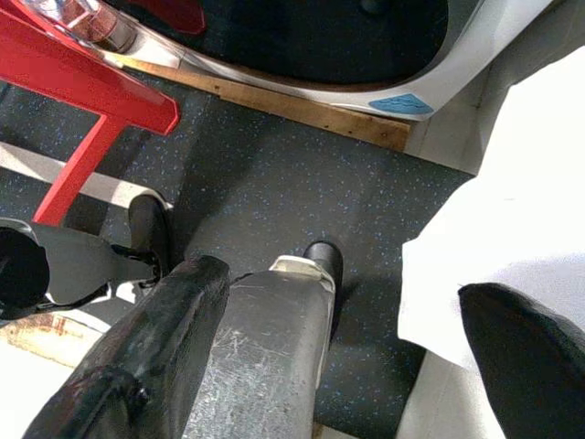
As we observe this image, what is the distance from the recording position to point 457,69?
1.403 feet

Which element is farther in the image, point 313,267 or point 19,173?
point 19,173

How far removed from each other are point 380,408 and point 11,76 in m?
0.677

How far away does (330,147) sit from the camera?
0.632 meters

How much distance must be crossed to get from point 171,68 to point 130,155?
0.200 meters

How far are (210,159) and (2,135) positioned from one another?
0.418m

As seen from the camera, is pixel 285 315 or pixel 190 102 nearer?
pixel 285 315

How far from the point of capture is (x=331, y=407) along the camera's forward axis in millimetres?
622

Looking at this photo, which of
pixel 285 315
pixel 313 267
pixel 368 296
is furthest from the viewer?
pixel 368 296

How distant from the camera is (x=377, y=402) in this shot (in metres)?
0.611

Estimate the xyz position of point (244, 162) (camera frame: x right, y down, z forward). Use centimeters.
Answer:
(-8.4, -9.2, 64.9)

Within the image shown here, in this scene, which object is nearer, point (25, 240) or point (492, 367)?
point (492, 367)

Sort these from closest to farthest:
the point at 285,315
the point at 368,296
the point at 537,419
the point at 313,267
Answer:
the point at 537,419
the point at 285,315
the point at 313,267
the point at 368,296

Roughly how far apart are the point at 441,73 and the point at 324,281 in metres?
0.300

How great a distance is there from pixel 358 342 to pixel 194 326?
1.944 ft

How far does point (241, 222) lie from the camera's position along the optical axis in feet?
2.117

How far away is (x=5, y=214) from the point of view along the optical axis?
699 mm

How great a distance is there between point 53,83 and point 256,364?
0.439 m

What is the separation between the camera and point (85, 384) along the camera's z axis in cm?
5.4

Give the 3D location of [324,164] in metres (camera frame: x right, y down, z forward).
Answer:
(0.055, -0.087, 0.632)

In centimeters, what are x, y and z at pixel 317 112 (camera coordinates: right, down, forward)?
(4.7, -19.0, 68.7)

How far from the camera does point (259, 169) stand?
645 mm

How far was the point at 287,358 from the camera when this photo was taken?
0.137m
